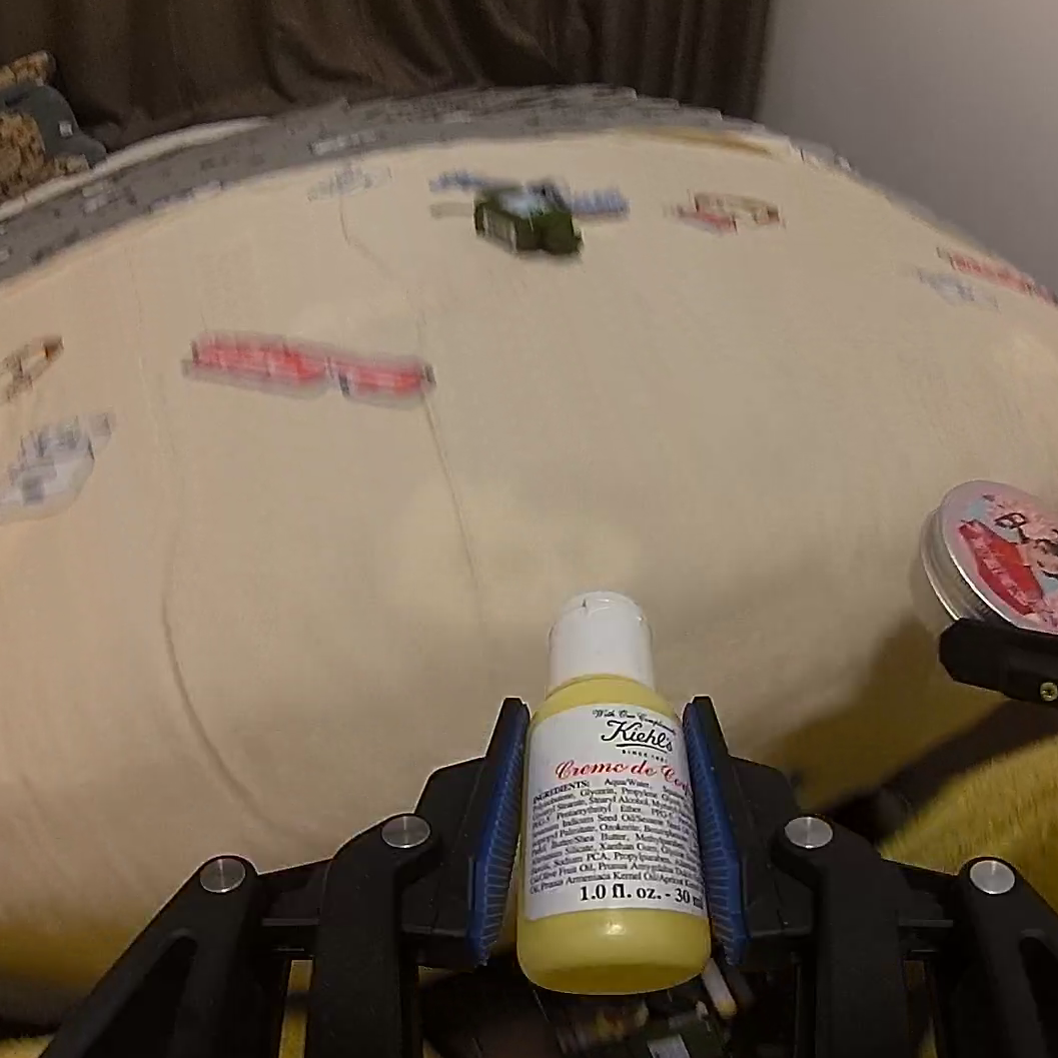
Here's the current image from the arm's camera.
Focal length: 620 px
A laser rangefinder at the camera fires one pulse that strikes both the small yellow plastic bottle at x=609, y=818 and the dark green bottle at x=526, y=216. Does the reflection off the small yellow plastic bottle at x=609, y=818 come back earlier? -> yes
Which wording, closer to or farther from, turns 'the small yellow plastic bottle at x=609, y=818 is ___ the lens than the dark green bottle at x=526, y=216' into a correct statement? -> closer to
